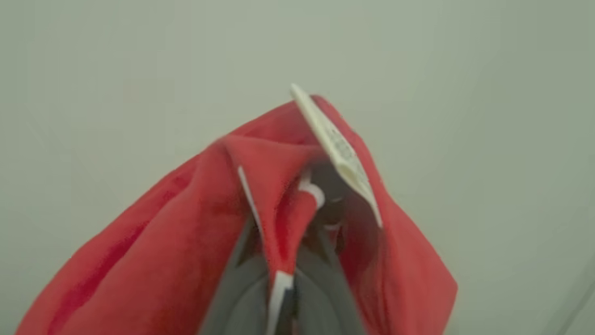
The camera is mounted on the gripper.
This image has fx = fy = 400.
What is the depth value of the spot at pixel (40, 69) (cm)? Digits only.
37.8

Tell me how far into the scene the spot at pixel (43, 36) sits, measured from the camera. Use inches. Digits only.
14.4

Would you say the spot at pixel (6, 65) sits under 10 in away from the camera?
no

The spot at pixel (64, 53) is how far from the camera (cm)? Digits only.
37.9

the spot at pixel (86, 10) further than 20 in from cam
no

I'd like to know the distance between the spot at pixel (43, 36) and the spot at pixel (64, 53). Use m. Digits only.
0.024

